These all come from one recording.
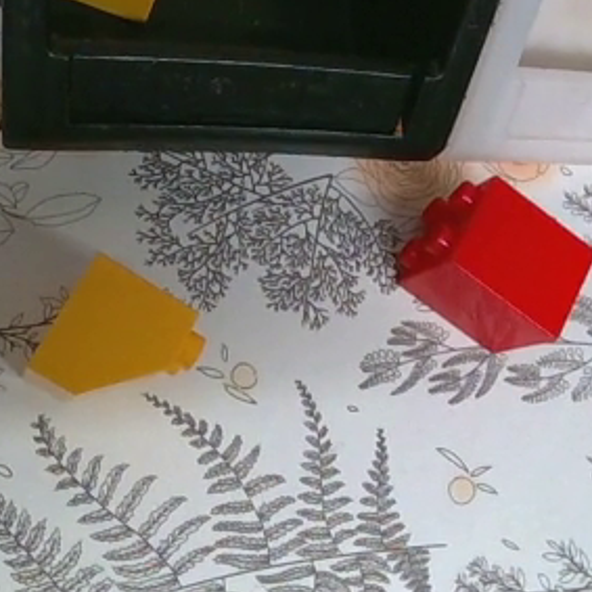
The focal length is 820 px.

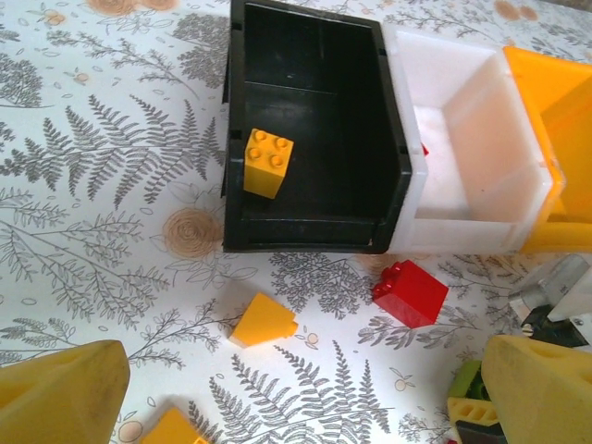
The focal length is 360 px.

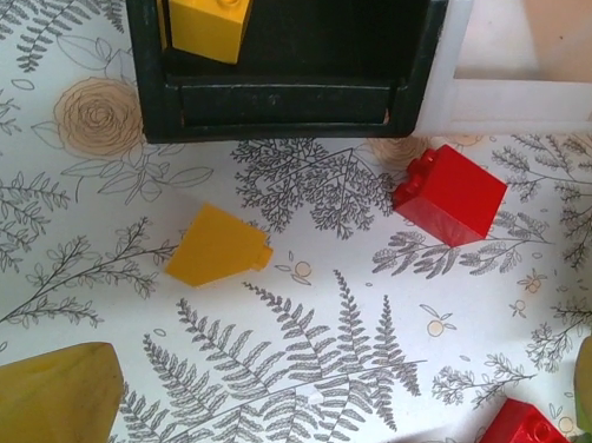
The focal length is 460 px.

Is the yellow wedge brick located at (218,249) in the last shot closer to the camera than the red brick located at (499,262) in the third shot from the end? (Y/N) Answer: Y
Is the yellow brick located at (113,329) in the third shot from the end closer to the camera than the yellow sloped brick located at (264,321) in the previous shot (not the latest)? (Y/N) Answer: Y
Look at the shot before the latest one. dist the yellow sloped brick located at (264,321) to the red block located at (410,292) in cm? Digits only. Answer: 10.7
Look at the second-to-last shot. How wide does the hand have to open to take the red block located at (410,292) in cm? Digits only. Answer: 5.1
